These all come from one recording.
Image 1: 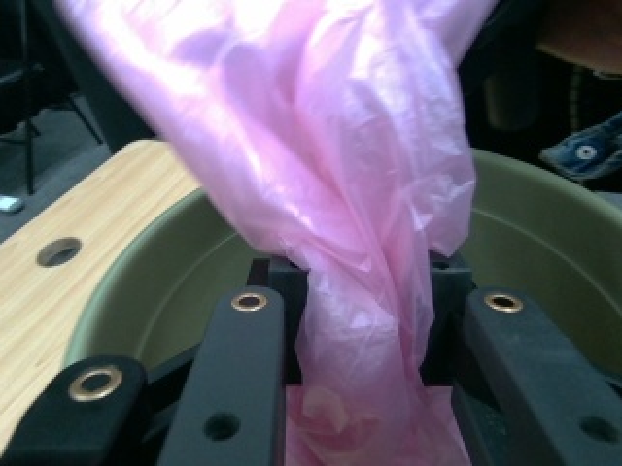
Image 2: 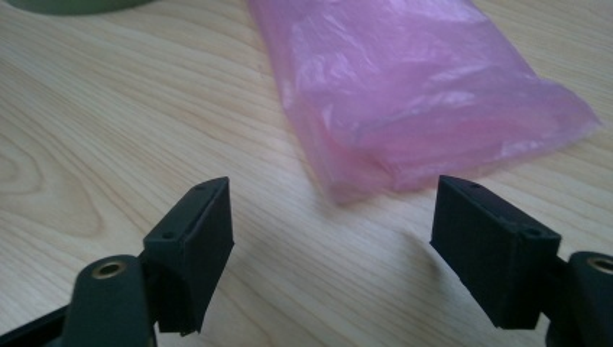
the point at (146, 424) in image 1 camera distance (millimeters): 63
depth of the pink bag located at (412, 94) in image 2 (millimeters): 139
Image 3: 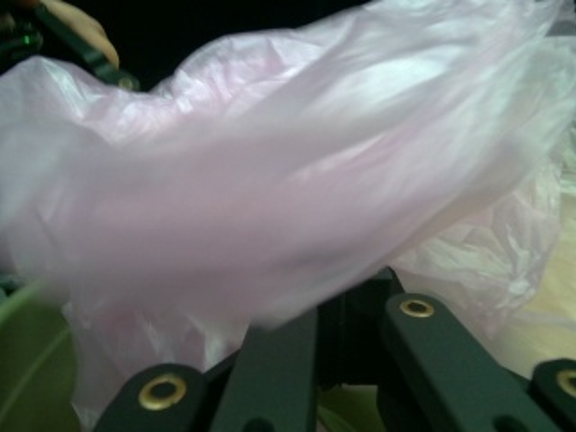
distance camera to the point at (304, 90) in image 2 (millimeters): 144
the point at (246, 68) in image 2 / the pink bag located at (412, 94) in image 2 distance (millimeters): 84
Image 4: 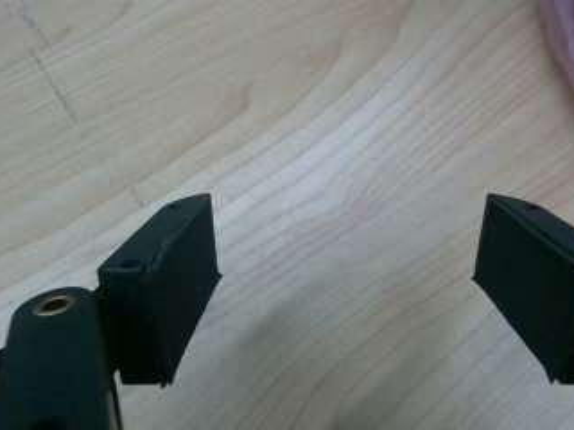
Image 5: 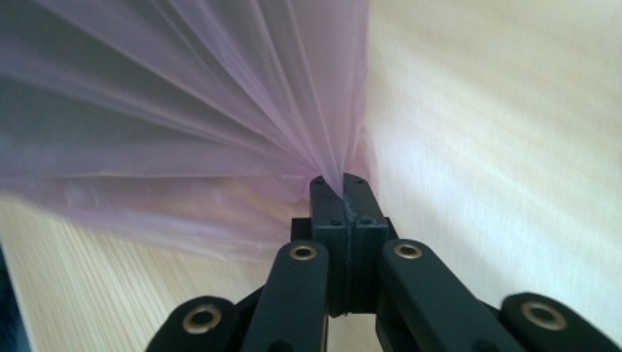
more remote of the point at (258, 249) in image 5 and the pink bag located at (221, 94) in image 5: pink bag located at (221, 94) in image 5
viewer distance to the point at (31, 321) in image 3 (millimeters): 174
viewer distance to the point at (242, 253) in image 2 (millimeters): 111
